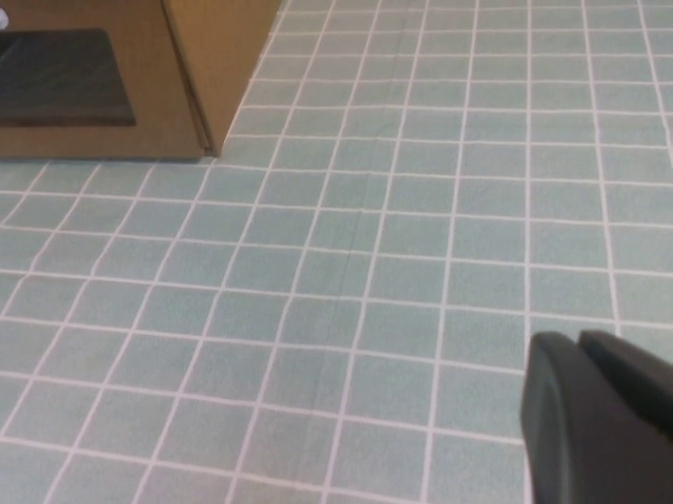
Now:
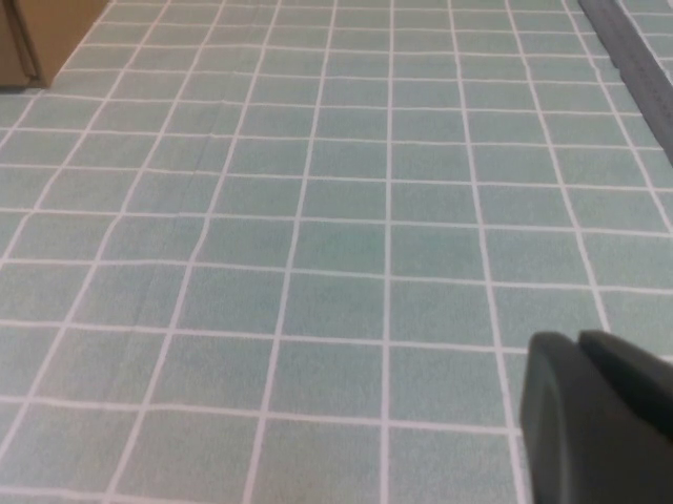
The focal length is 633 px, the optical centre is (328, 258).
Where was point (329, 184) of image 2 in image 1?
[471, 267]
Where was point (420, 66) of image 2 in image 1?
[557, 128]
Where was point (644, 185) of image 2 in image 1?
out of view
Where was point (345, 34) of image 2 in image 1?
[482, 88]
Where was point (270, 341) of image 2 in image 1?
[425, 433]
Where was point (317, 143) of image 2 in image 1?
[458, 220]
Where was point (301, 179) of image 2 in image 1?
[444, 261]
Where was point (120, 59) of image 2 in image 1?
[277, 123]
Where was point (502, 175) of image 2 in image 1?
[638, 263]
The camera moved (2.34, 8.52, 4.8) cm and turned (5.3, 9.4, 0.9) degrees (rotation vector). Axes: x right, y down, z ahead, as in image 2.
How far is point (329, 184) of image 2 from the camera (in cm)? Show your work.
In image 1: (471, 267)
Lens distortion: small
With the camera's turn undone = (471, 267) rotated by (-5.3, -9.4, -0.9) degrees = (366, 324)
Shift in y = 324 - 184 = 140 px
Pixels from centre = 324 - 258 = 66 px
Depth = (focal length * move down - pixels from centre * move ahead) / shift = (633 * 8.52 - 66 * 4.8) / 140 = (5393.16 - 316.8) / 140 = 5076.36 / 140 = 36.3 cm
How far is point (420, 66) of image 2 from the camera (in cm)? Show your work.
In image 1: (557, 128)
Lens distortion: small
With the camera's turn undone = (557, 128) rotated by (-5.3, -9.4, -0.9) degrees = (441, 190)
Shift in y = 190 - 66 = 124 px
Pixels from centre = 190 - 258 = -68 px
Depth = (focal length * move down - pixels from centre * move ahead) / shift = (633 * 8.52 - (-68) * 4.8) / 124 = (5393.16 - (-326.4)) / 124 = 5719.56 / 124 = 46.1 cm
